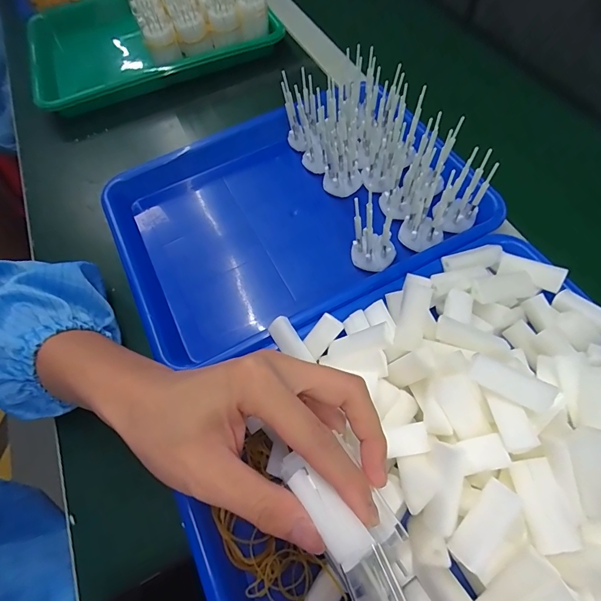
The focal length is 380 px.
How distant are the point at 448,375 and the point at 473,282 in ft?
0.300

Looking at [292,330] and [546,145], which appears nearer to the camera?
[292,330]

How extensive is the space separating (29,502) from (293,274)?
271mm

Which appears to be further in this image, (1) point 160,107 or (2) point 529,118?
(2) point 529,118

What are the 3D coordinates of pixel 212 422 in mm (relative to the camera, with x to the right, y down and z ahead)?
(-43, 60, 186)

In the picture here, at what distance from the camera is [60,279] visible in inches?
11.61

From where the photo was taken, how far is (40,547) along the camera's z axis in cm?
27.2

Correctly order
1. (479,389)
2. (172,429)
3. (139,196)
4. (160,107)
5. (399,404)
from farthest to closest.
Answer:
(160,107) > (139,196) > (399,404) > (479,389) > (172,429)

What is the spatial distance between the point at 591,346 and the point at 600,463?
101mm

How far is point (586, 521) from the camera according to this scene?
20.7 centimetres

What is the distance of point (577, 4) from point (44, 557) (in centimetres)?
175.6

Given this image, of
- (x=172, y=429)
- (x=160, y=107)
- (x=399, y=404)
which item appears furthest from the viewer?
(x=160, y=107)

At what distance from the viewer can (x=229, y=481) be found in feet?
0.591

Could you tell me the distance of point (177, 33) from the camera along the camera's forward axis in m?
0.483

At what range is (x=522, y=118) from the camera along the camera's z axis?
97.0 cm

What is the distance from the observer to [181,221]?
0.401m

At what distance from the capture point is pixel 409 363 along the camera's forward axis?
252 millimetres

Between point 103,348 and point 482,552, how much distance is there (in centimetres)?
26.5

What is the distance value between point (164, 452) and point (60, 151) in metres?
0.478

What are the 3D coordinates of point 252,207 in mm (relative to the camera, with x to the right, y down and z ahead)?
(-51, -99, 403)

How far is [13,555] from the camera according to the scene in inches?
10.11

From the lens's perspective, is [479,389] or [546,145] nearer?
[479,389]

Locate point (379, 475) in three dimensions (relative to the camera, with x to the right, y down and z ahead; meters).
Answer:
(0.040, 0.089, 0.193)
